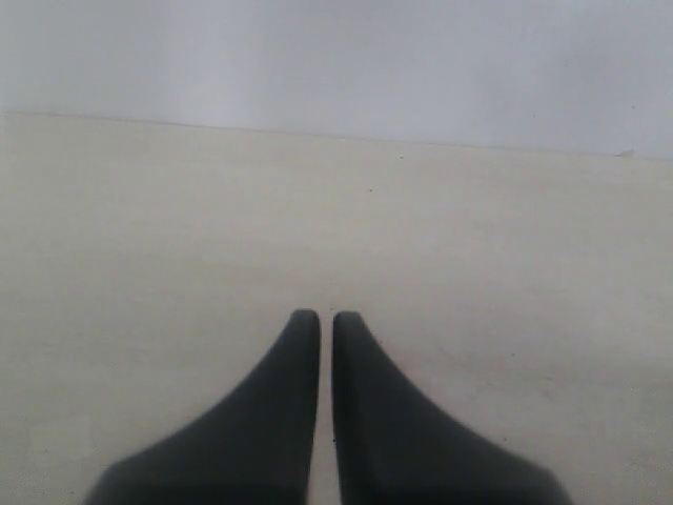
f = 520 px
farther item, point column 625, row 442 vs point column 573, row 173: point column 573, row 173
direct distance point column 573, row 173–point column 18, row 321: 589 millimeters
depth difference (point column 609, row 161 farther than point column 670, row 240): 155 millimeters
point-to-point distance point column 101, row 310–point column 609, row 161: 612 millimeters
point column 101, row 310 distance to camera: 380 millimeters
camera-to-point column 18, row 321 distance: 366 millimeters
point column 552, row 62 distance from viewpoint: 620 millimeters
